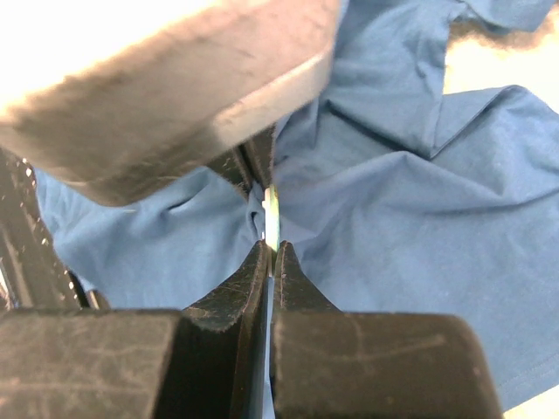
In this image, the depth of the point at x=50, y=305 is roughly 312 millimetres.
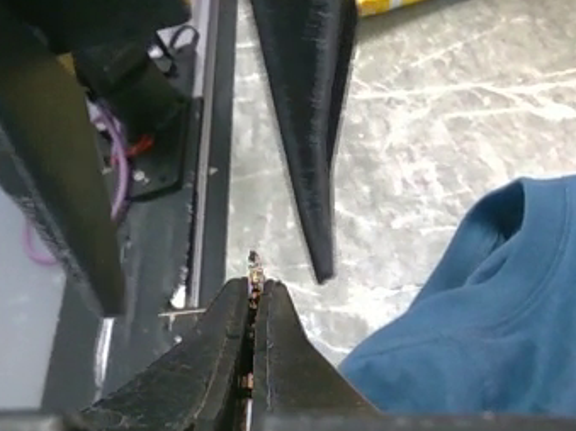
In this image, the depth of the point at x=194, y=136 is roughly 623 millimetres.
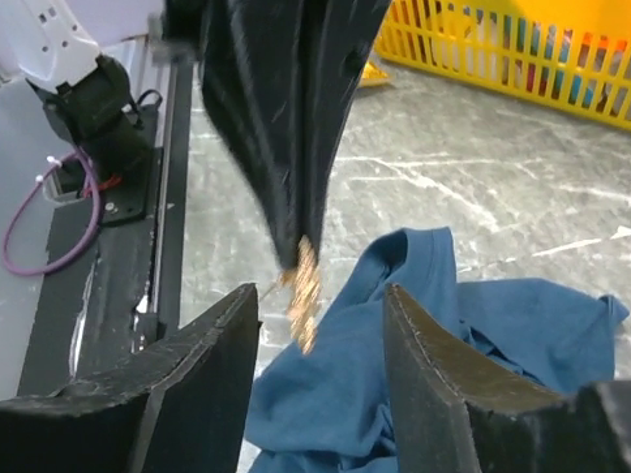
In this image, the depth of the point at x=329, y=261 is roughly 493 millimetres.
